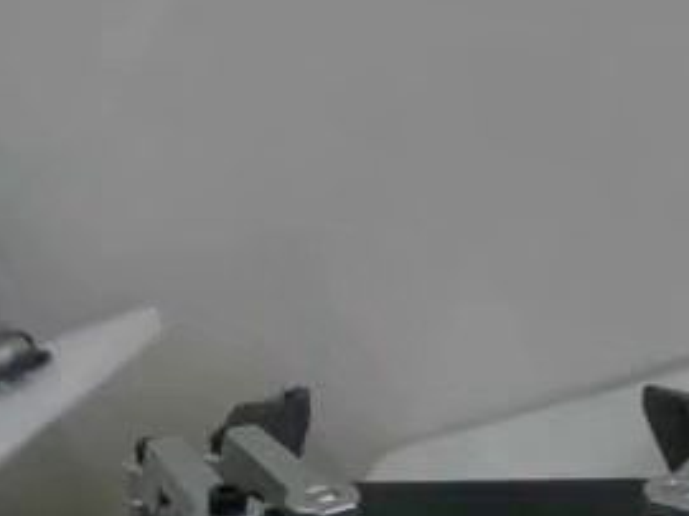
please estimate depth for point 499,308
Looks like 706 millimeters.
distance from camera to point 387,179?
702 millimeters from the camera.
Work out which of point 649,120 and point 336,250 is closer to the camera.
Closer: point 649,120
